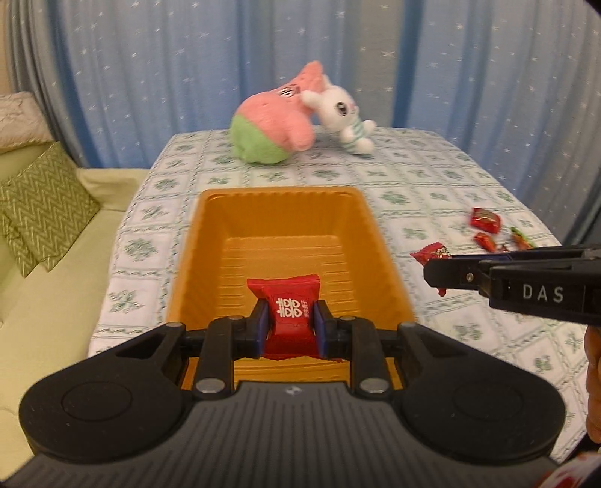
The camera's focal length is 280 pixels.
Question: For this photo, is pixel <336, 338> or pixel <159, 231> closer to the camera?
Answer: pixel <336, 338>

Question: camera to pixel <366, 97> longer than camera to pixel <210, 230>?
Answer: yes

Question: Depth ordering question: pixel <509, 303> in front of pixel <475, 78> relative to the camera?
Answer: yes

